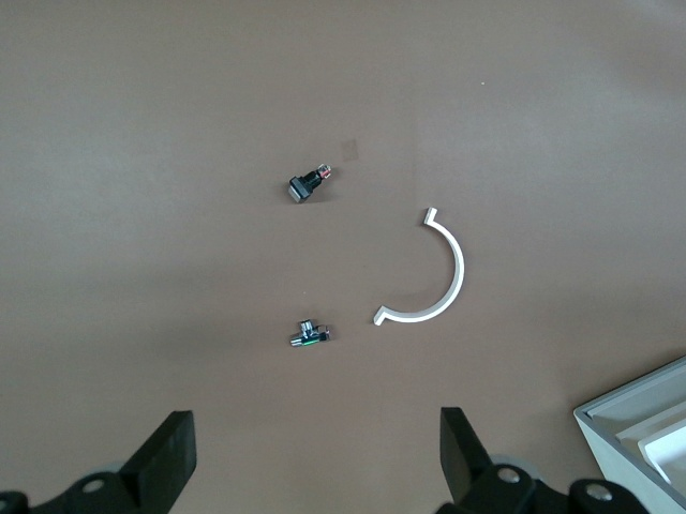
Along the camera's viewing axis, the surface at (241, 240) is 0.632 m out.
The straight-line distance between the surface at (241, 240) and the surface at (383, 251) is 0.216 m.
From the viewpoint of this photo, the surface at (237, 223) is 0.629 m away.
The distance between the lens and the surface at (252, 395) is 0.668 m.
